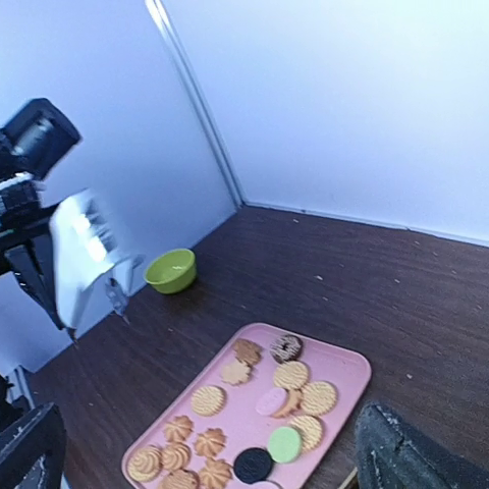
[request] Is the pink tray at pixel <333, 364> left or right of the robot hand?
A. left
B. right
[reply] B
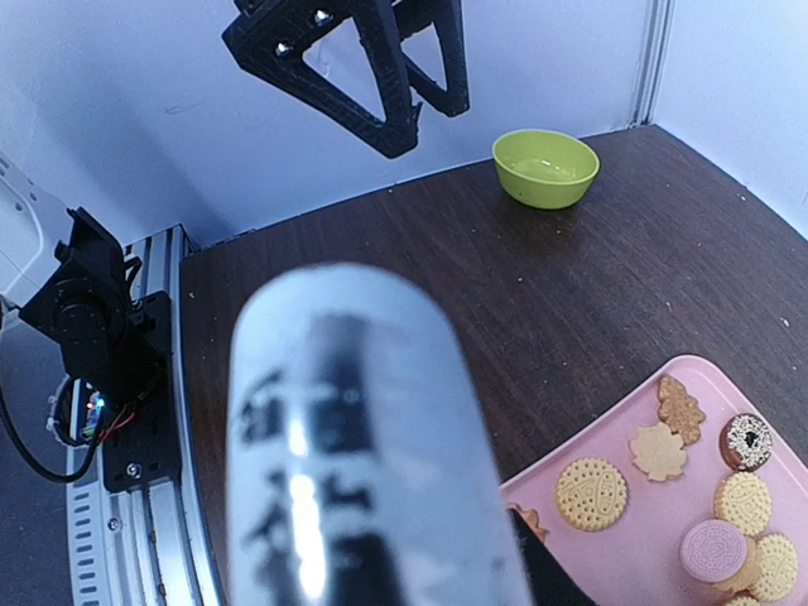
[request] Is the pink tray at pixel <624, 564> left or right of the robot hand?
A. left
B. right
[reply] B
